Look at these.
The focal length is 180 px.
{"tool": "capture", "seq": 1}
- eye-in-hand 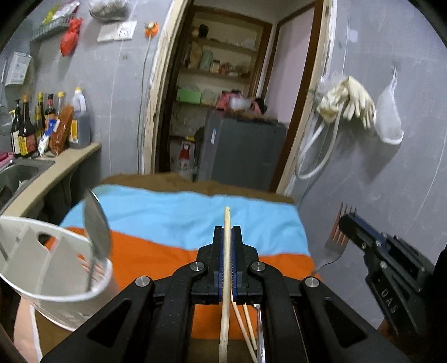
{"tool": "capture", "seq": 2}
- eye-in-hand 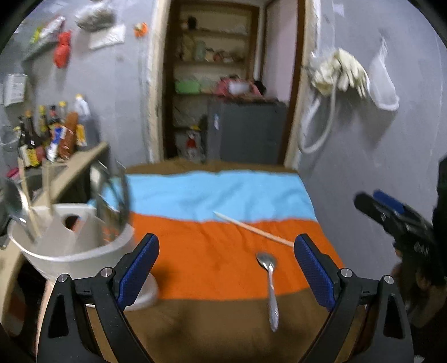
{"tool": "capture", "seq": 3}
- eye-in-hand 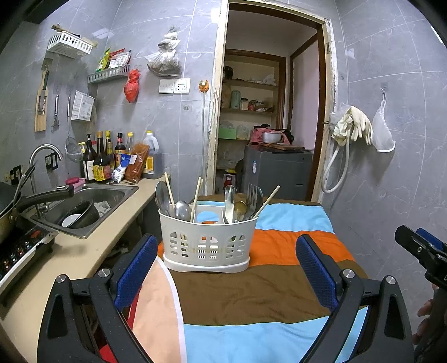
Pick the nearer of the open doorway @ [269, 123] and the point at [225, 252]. the point at [225, 252]
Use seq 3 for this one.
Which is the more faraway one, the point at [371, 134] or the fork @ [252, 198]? the point at [371, 134]
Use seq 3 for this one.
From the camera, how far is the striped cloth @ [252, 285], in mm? approximately 299 millimetres
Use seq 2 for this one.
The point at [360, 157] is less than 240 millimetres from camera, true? no
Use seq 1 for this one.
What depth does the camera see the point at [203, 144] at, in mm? approximately 1429 millimetres
